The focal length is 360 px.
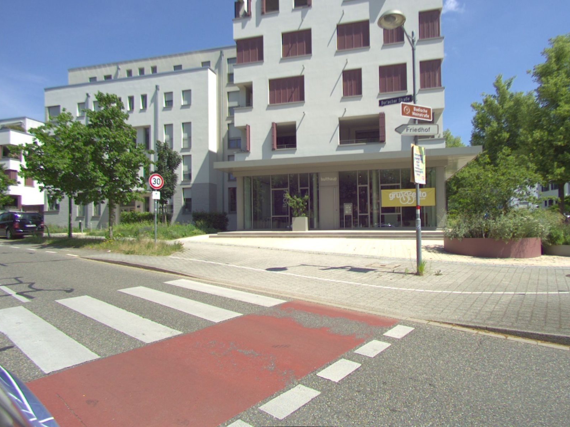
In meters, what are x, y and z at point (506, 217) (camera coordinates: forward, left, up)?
(11.07, -7.06, -0.12)

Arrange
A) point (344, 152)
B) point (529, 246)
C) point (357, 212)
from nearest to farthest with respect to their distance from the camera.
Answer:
point (529, 246) → point (344, 152) → point (357, 212)

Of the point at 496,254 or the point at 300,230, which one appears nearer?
the point at 496,254

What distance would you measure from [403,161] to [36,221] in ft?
73.6

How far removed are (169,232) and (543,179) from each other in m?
18.2

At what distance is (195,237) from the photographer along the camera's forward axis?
70.2 ft

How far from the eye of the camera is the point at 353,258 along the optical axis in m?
11.4

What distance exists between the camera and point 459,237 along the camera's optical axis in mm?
11644

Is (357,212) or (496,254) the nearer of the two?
(496,254)

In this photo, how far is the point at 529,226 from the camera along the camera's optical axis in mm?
10632

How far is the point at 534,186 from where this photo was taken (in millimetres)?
10881

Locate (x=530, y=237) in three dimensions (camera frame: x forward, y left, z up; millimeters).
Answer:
(10759, -7630, -732)

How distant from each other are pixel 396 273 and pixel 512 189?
238 inches

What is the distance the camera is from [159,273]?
29.9ft

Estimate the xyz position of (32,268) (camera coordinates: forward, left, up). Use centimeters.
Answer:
(1010, 694, -148)

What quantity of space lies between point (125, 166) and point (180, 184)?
15.4 m

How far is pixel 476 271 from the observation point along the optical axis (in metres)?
8.42

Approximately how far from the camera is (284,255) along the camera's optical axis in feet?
40.6

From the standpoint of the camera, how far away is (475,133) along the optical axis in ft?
113

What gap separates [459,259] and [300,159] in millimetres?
11706

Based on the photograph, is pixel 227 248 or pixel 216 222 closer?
pixel 227 248

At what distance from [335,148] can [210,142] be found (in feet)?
46.4

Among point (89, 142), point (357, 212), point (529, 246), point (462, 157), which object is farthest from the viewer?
point (357, 212)
